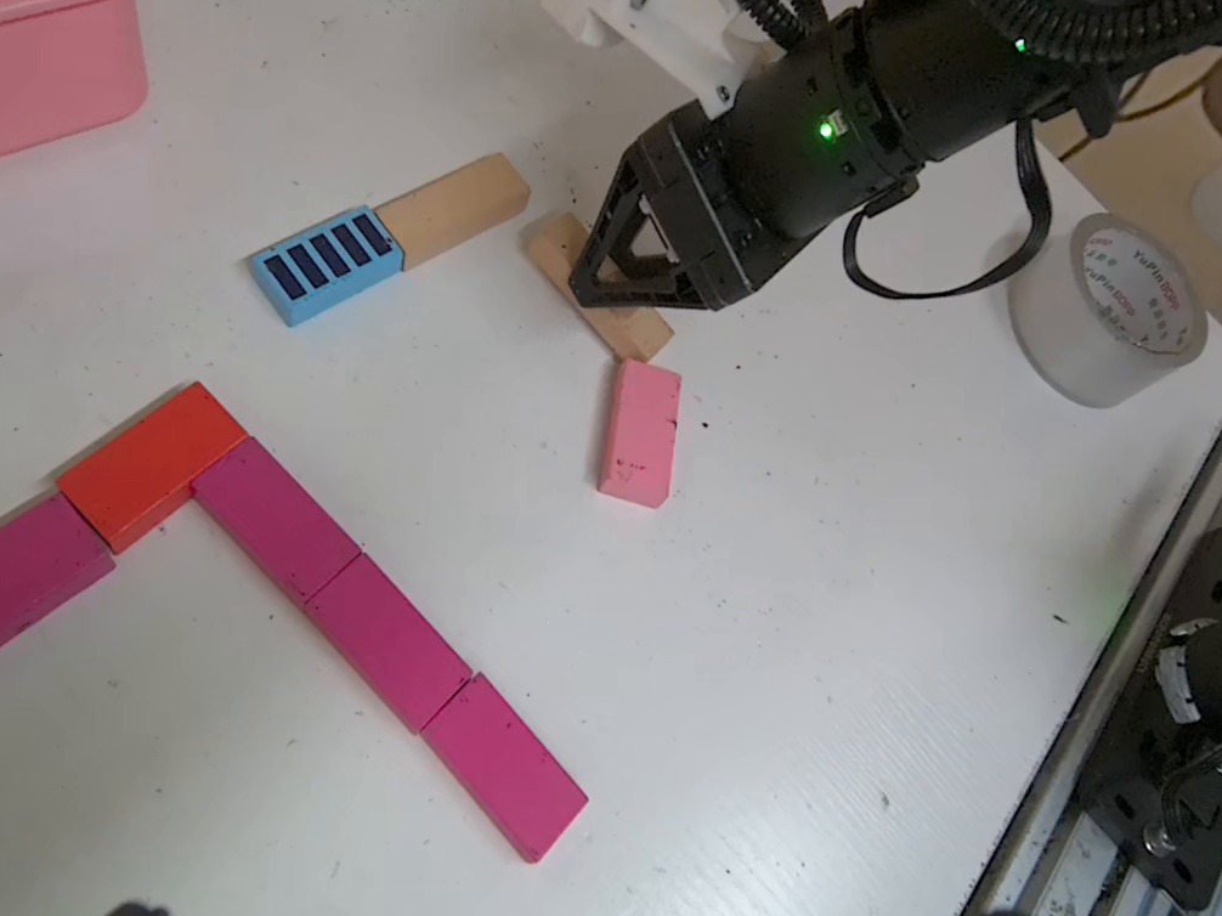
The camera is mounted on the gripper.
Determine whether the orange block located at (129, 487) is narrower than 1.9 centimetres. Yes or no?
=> No
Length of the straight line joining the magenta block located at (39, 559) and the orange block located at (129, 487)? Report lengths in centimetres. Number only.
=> 3.5
